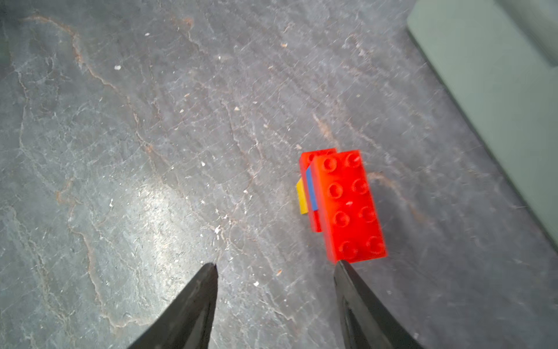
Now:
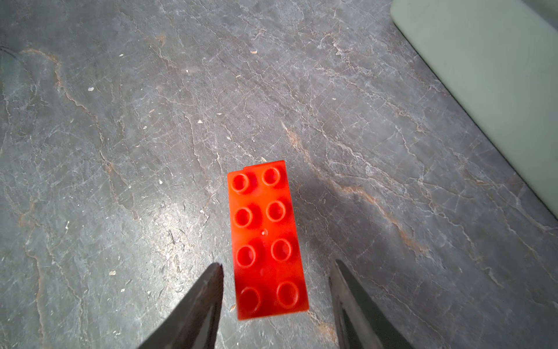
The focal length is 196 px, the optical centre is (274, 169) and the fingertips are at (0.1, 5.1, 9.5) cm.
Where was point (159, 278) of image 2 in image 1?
[211, 250]
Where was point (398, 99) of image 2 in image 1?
[411, 100]
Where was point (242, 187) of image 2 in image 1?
[331, 168]
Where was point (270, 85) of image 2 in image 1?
[301, 78]
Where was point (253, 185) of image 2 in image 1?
[340, 166]
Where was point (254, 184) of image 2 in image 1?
[341, 166]
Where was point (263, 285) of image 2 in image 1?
[356, 239]
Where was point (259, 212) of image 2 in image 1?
[347, 187]
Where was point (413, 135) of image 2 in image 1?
[423, 131]
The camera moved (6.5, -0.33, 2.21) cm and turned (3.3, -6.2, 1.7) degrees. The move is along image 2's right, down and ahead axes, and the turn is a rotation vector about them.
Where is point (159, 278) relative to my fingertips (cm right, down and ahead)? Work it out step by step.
Same point in image 1: (211, 250)
Lens distortion: small
Without the rotation = (211, 250) rotated by (-3.3, 6.2, -1.7) degrees = (235, 263)
Disparity in x = 235 - 159 = 76 px
Pixels from centre = 235 - 274 = -39 px
Depth = (focal length × move right - pixels from centre × move ahead) / disparity = (196 × 6.5 - (-39) × 2.21) / 76 = (1274 - (-86.19)) / 76 = 1360.19 / 76 = 17.9 cm
Right of the camera ≈ -10.6 cm
Down from the camera ≈ 9.4 cm
Offset = (right, down, depth) - fingertips = (-10.6, 9.4, 17.9) - (0.1, 5.1, 9.5) = (-10.7, 4.3, 8.4) cm
If I closed now, would that point be between the fingertips? no
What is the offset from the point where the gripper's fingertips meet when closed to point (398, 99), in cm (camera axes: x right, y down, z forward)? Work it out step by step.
Same point in image 1: (411, 100)
Lens distortion: small
Without the rotation = (411, 100) rotated by (-3.3, 6.2, -1.7) degrees = (440, 103)
Disparity in x = 440 - 398 = 42 px
Pixels from centre = 440 - 274 = 166 px
Depth = (focal length × move right - pixels from centre × move ahead) / disparity = (196 × 6.5 - 166 × 2.21) / 42 = (1274 - 366.86) / 42 = 907.14 / 42 = 21.6 cm
Right of the camera ≈ 13.8 cm
Down from the camera ≈ -7.1 cm
Offset = (right, down, depth) - fingertips = (13.8, -7.1, 21.6) - (0.1, 5.1, 9.5) = (13.7, -12.2, 12.1) cm
If I closed now, would that point be between the fingertips? no
